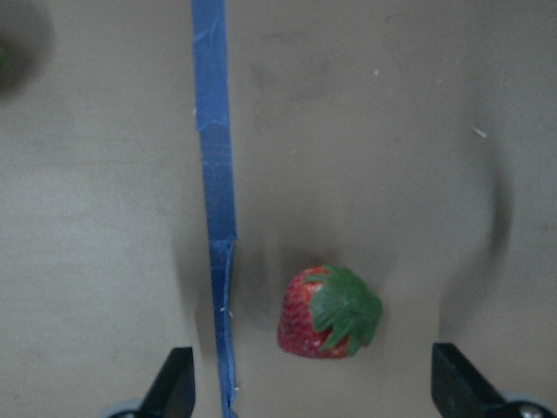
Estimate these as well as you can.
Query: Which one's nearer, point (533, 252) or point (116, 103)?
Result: point (116, 103)
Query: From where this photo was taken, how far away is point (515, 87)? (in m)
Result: 0.13
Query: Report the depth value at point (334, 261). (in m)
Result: 0.15
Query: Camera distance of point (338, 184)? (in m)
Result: 0.14
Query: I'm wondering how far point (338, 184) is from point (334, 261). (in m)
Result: 0.03
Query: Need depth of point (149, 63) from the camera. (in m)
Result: 0.12
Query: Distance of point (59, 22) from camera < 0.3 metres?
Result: yes
